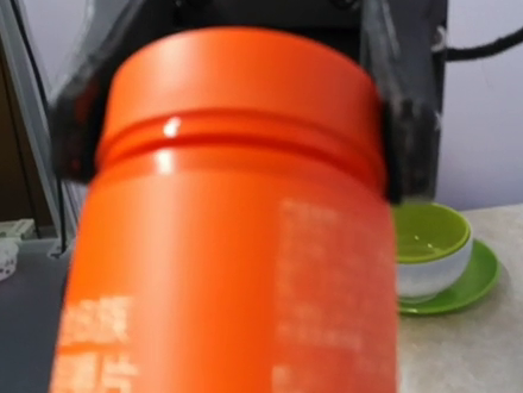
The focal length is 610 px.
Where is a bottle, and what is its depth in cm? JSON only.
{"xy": [231, 293], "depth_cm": 7.0}
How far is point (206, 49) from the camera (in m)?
0.090
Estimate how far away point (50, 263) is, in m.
0.778
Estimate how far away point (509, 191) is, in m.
0.755
